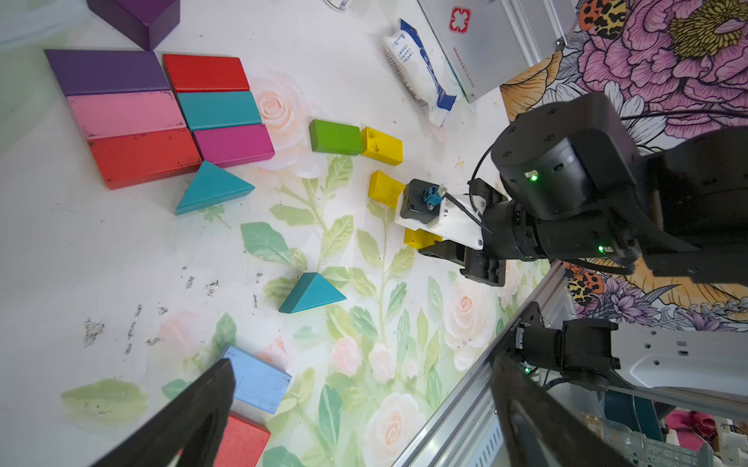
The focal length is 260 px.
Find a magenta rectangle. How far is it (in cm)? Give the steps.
Location: (235, 143)
Endpoints: (232, 127), (236, 165)
Size in pixels = sqrt((236 - 232)**2 + (165 - 127)**2) = 38 px
Physical size ~ 3.2 cm
Depth = focal length * physical size / size in pixels = 260 * 3.2 / 38 = 21.9 cm
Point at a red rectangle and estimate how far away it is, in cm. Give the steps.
Location: (143, 158)
Endpoints: (141, 134), (151, 180)
Size in pixels = sqrt((151 - 141)**2 + (180 - 134)**2) = 47 px
Physical size ~ 3.2 cm
Depth = focal length * physical size / size in pixels = 260 * 3.2 / 47 = 17.7 cm
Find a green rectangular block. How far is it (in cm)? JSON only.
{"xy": [335, 137], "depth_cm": 29.5}
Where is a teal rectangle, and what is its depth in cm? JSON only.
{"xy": [218, 109], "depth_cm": 22.6}
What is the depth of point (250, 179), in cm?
24.7
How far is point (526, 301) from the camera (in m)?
0.530
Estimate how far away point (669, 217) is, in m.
0.176
